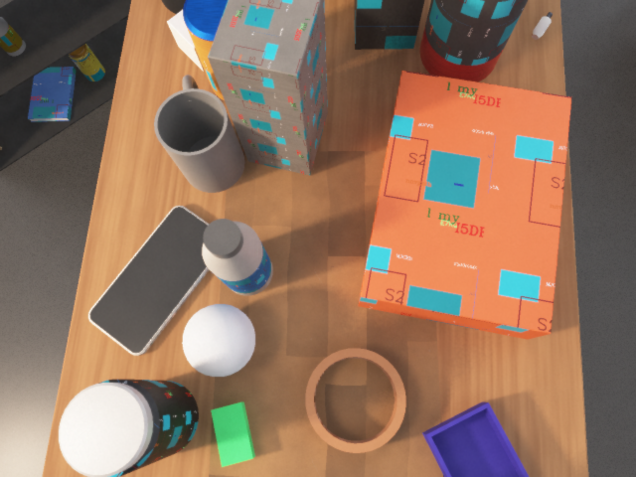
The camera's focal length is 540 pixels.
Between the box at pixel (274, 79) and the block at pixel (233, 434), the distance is 13 inches.
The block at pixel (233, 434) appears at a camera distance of 19 inches.
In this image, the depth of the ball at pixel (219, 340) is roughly 18 inches.
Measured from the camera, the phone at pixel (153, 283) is 21 inches away.
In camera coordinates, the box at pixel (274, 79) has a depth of 16 inches.
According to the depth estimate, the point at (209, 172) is 21 inches from the camera.
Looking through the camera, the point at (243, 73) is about 16 inches away.
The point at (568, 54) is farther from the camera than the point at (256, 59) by 48 inches.
